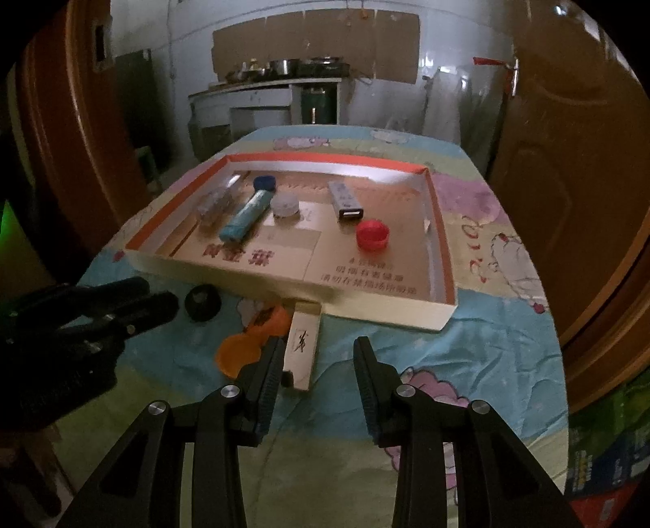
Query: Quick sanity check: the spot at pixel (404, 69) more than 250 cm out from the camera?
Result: No.
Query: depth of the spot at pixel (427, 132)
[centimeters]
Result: About 118.0 cm from the camera.
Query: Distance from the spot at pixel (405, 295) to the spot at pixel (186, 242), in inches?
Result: The distance is about 8.8 in.
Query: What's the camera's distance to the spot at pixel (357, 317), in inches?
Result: Its depth is about 6.8 in.
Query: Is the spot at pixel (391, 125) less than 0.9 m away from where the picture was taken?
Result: No.
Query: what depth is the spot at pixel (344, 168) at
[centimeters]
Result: Roughly 31.8 cm from the viewpoint.
